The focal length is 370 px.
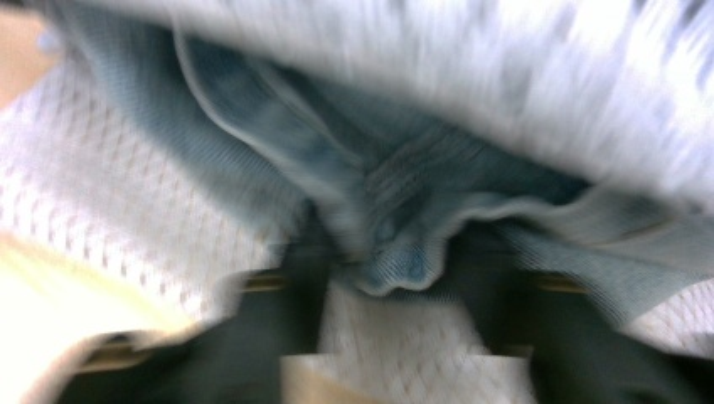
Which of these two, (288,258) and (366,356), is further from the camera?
(366,356)

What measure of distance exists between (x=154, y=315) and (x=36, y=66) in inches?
4.30

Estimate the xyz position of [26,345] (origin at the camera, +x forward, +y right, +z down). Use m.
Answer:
(0.110, -0.100, 0.043)

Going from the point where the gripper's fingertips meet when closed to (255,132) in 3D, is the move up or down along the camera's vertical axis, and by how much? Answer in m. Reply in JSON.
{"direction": "up", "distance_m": 0.030}

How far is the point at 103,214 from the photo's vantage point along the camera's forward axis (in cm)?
11.4

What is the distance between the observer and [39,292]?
0.117 metres

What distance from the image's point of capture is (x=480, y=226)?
95mm

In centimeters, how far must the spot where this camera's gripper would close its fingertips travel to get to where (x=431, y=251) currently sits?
2.1

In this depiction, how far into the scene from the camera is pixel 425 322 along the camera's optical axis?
0.105 m

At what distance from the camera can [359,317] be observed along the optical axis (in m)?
0.105

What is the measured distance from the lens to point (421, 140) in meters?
0.105

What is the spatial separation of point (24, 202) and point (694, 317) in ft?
0.709

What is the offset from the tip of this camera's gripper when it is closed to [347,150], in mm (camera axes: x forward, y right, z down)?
(0, -11, -24)

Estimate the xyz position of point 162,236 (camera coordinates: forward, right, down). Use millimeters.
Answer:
(113, -60, 10)

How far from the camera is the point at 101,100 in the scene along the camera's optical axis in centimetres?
12.9

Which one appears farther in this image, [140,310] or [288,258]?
[140,310]

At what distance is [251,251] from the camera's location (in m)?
0.112

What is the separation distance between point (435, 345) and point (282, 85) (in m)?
0.088

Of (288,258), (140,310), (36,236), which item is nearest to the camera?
(288,258)

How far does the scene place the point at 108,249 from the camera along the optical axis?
108 millimetres

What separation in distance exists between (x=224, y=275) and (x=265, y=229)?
1.8cm

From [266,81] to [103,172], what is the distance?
0.064m

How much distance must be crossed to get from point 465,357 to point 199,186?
0.098 meters

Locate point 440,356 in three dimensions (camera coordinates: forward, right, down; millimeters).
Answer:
(102, 24, 43)

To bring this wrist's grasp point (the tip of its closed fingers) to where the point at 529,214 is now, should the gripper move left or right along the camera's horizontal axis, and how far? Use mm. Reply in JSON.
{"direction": "right", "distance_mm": 39}

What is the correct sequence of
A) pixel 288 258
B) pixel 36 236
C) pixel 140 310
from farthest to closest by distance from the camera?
pixel 36 236 → pixel 140 310 → pixel 288 258
